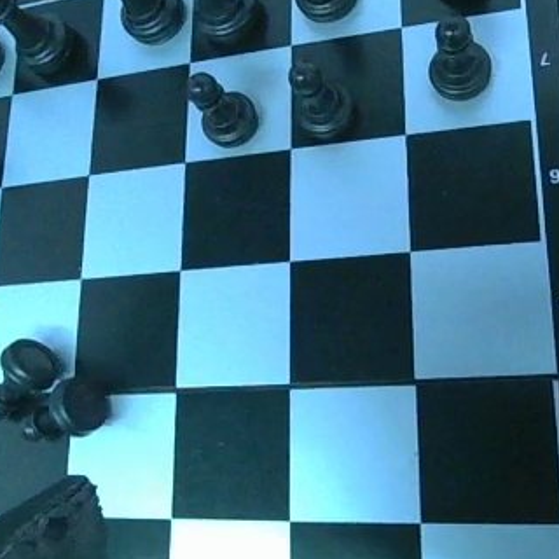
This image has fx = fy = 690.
To be level with the board located at (348, 339), the gripper must still advance 0.07 m.
The horizontal and vertical correction to target the small black pawn located at (460, 67) is 0.03 m right and 0.04 m up.
Looking down the gripper's axis, the fingertips are behind the small black pawn located at (460, 67) by 0.10 m.
